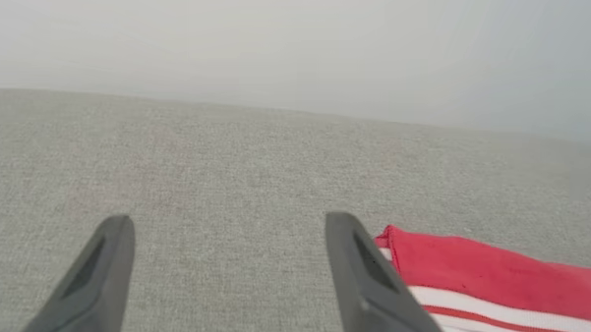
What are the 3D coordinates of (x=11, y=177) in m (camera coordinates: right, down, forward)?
(-0.191, 0.008, 0.302)

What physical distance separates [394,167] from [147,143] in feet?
0.615

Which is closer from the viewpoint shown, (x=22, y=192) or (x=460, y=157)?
(x=22, y=192)

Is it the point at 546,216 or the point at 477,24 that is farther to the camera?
the point at 477,24

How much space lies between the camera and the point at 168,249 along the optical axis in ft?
0.873

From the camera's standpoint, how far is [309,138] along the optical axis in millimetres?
396

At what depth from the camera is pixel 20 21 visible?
55.4 centimetres

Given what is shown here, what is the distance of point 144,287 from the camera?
0.794ft

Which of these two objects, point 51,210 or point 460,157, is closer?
point 51,210

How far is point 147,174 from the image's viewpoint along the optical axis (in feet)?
1.053

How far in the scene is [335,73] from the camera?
644 millimetres

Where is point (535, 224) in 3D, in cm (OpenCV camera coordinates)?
(15.6, 3.8, 33.5)

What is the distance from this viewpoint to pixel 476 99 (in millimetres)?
693

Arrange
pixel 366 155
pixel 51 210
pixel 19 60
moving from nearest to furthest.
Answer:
pixel 51 210, pixel 366 155, pixel 19 60

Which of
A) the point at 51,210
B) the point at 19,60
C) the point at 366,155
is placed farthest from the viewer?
the point at 19,60

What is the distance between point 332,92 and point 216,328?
18.64 inches

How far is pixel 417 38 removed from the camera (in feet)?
2.070

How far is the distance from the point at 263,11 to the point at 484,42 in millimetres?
291

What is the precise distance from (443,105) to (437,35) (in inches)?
4.11

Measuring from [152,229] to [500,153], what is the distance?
0.295 m

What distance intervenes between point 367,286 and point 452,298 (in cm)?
17.9

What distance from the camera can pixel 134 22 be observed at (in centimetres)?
57.3

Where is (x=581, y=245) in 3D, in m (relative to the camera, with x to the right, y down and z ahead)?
(0.178, 0.049, 0.324)
